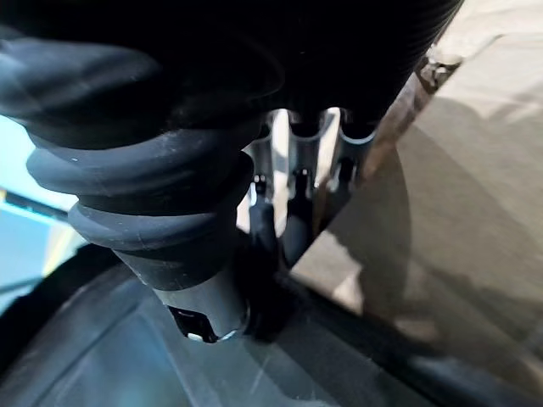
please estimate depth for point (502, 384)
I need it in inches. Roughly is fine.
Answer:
3 in.
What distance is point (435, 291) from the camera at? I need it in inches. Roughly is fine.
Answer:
About 3 in from the camera.
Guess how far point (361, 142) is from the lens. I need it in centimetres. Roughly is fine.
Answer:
Point (361, 142) sits about 11 cm away.
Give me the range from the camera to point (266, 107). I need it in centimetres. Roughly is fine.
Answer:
It's roughly 7 cm from the lens.
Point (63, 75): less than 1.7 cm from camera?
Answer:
No
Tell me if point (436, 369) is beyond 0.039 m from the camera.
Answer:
Yes
